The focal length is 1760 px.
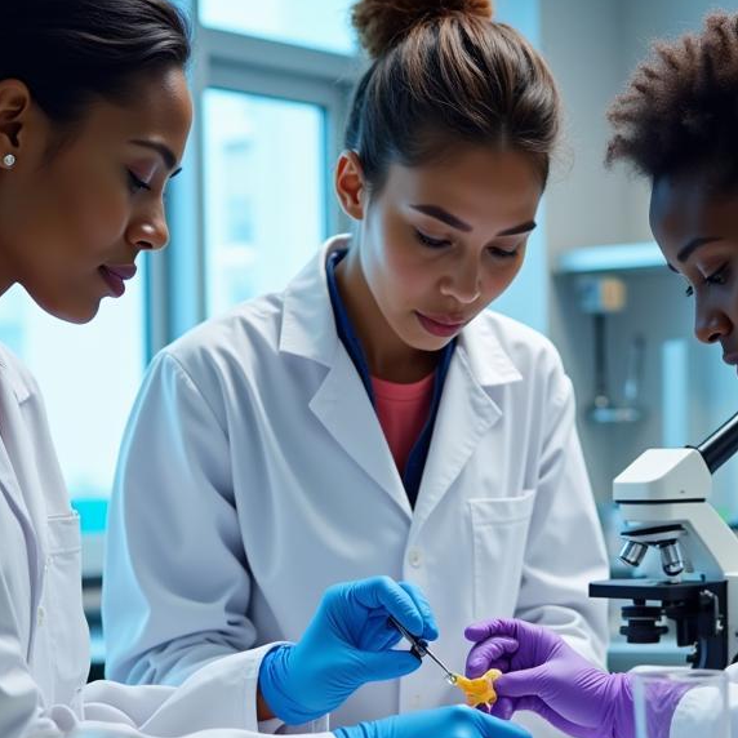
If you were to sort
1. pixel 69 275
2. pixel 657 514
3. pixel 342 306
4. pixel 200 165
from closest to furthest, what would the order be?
1. pixel 69 275
2. pixel 657 514
3. pixel 342 306
4. pixel 200 165

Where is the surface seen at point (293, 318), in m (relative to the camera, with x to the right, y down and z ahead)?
(-0.10, -0.07, 2.38)

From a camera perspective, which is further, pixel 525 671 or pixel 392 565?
pixel 392 565

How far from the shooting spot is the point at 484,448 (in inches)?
92.4

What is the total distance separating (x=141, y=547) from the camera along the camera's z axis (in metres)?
2.17

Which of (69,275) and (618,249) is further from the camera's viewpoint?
(618,249)

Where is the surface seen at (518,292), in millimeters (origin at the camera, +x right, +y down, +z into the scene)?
(442, -228, 5208)

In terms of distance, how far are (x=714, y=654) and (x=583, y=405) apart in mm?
3299

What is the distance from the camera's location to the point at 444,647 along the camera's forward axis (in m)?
2.27

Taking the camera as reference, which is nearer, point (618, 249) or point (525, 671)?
point (525, 671)

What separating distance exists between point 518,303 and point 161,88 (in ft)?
11.6

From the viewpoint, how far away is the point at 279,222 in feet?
16.6

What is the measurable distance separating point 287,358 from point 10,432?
1.90ft

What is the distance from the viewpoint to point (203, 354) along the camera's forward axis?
2.29 metres

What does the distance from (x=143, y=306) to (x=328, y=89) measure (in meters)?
0.97

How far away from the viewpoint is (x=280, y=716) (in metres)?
1.91

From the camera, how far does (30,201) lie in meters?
1.67

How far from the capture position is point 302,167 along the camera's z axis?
5.17m

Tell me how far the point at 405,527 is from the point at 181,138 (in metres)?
0.70

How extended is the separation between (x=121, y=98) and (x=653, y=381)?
3.74 meters

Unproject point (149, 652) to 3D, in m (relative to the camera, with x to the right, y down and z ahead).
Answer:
(-0.27, 0.34, 2.14)

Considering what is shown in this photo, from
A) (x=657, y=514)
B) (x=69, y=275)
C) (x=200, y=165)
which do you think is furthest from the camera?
(x=200, y=165)

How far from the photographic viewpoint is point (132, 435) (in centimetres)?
225
